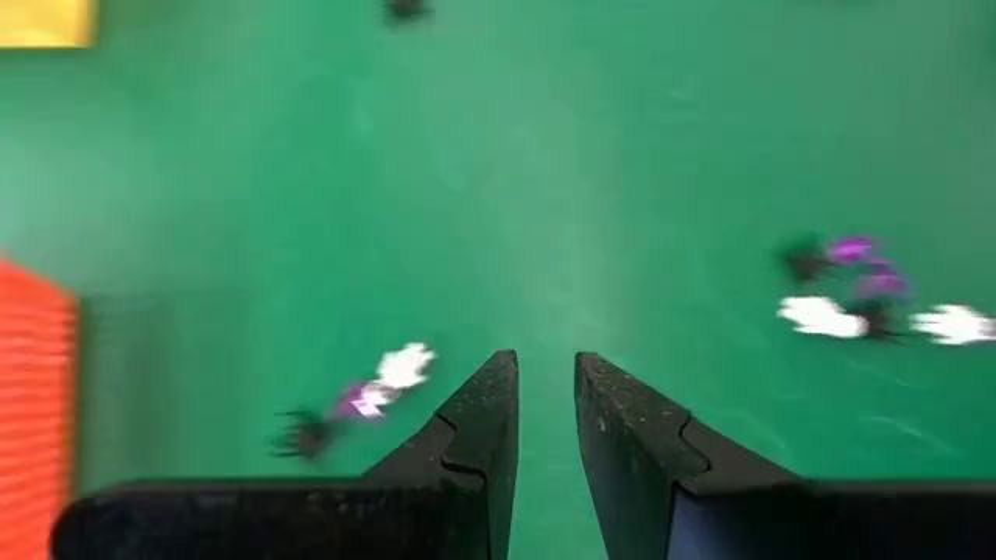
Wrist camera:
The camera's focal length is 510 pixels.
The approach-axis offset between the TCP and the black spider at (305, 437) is 11.1 cm.
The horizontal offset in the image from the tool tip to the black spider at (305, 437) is 10.8 cm to the left.
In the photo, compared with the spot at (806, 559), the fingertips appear higher.
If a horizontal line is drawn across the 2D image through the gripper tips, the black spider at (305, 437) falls below it.
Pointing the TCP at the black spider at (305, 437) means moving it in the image down.
